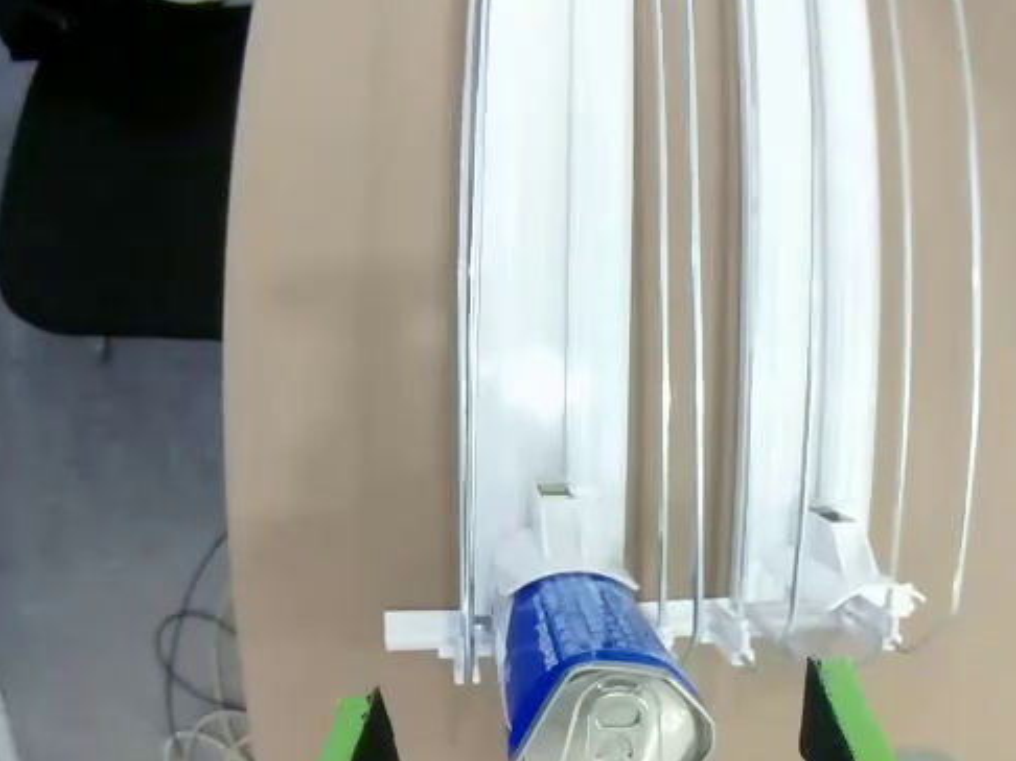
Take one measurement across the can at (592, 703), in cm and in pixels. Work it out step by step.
Actual size ≈ 4.9 cm
Opposite edges: (506, 712), (697, 693)
Size in pixels = sqrt((697 - 506)^2 + (712 - 693)^2) = 192 px
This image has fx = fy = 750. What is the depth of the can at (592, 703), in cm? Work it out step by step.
Depth = focal length * actual size / size in pixels = 750 * 4.9 / 192 = 19.1 cm
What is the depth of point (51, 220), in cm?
67.2
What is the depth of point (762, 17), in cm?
28.6
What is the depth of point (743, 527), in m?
0.319
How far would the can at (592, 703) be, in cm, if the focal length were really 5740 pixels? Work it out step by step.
Depth = focal length * actual size / size in pixels = 5740 * 4.9 / 192 = 146.5 cm
